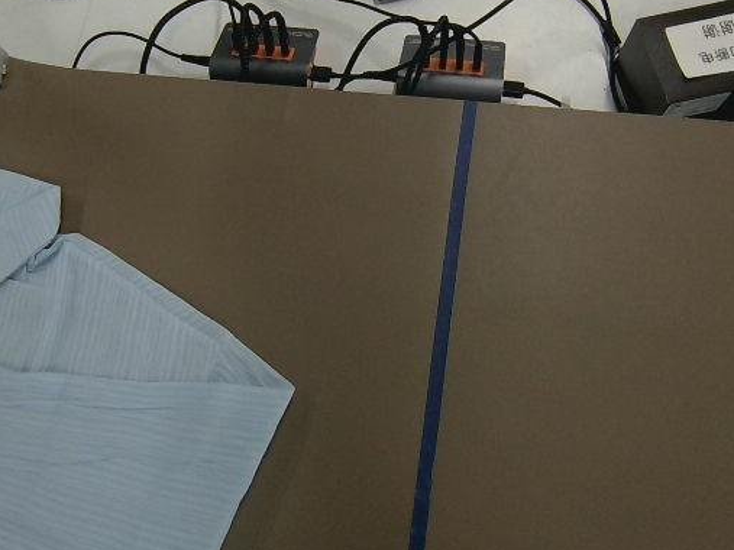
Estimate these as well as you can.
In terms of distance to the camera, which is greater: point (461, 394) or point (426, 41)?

Point (426, 41) is more distant.

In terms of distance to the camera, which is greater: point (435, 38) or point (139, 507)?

Point (435, 38) is more distant.

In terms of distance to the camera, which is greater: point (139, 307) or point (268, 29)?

Point (268, 29) is more distant.

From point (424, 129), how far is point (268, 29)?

Around 0.192 m.

